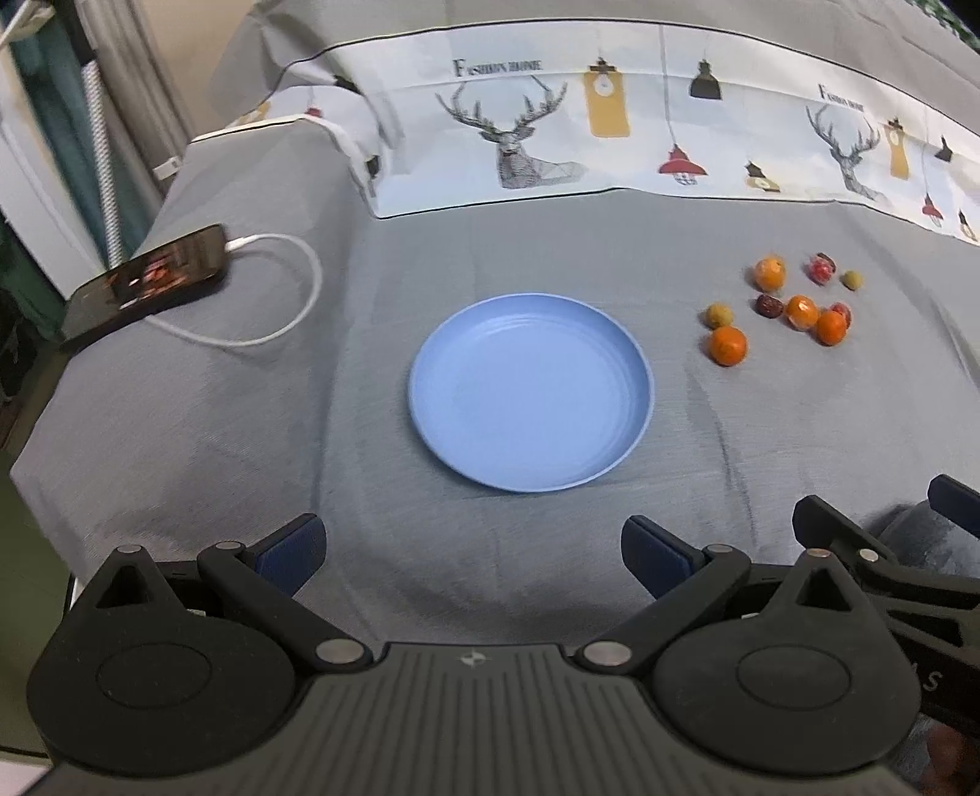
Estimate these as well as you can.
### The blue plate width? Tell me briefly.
200 millimetres, roughly.

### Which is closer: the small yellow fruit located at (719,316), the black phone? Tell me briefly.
Looks like the black phone.

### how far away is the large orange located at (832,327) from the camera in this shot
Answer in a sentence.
I'd say 367 millimetres.

